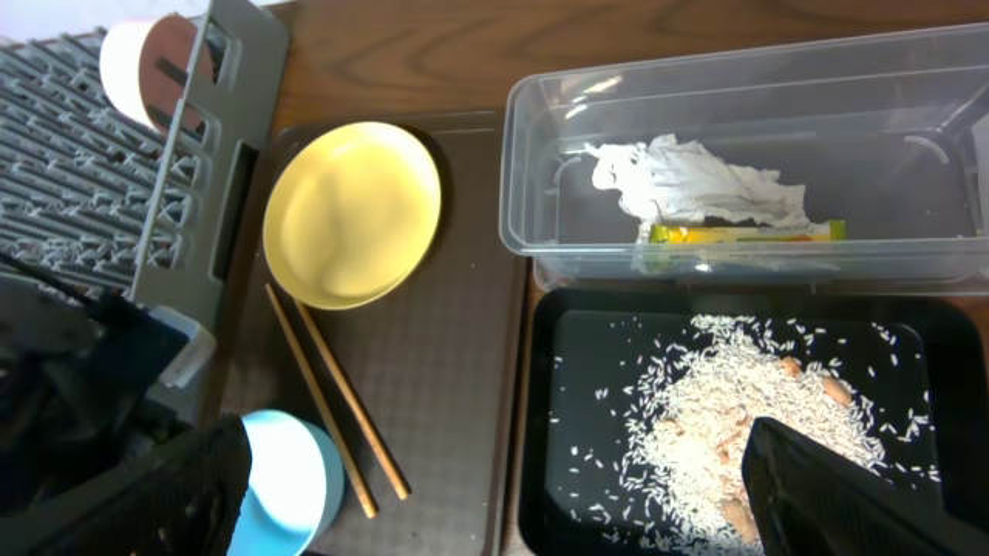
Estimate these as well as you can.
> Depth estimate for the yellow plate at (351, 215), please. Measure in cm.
Approx. 48.5 cm.
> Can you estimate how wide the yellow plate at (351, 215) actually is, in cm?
Approx. 18.7 cm.
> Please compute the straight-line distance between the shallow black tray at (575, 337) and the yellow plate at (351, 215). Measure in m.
Approx. 0.244 m.
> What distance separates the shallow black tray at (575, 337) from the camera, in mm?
Approx. 395 mm.
